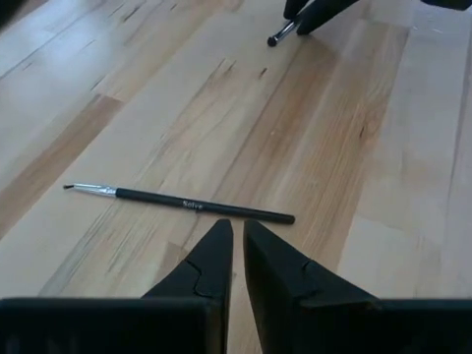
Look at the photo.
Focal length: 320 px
Operator: How far are the tips of the gripper jaws from the thin liner brush at <189, 203>?
A: 0.079 m
B: 0.145 m
C: 0.267 m
D: 0.043 m
Robot: A
